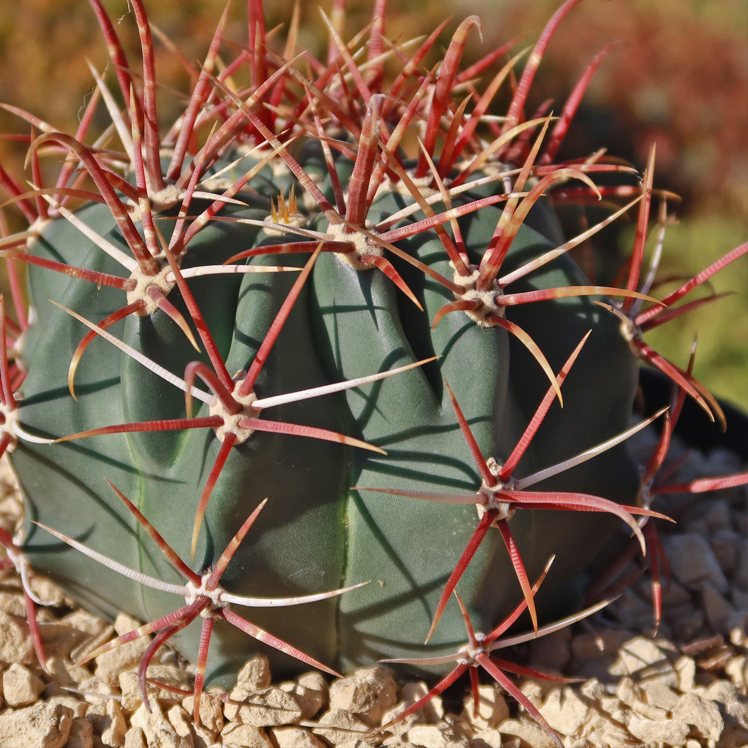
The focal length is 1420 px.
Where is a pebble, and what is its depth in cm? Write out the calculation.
Location: (263, 708)
Edge pixels: (224, 708), (301, 710)
Apparent size = sqrt((301 - 224)^2 + (710 - 708)^2) = 77 px
True size ≈ 1.2 cm
Distance = focal length * true size / apparent size = 1420 * 1.2 / 77 = 22.1 cm
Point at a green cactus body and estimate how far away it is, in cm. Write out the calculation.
Location: (310, 468)
Edge pixels: (13, 455), (624, 425)
Apparent size = sqrt((624 - 13)^2 + (455 - 425)^2) = 612 px
True size ≈ 9.7 cm
Distance = focal length * true size / apparent size = 1420 * 9.7 / 612 = 22.5 cm
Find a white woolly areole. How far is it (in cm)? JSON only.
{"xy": [491, 495], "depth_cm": 21.6}
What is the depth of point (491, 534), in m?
0.22
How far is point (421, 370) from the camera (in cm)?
21.9
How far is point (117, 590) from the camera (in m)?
0.24
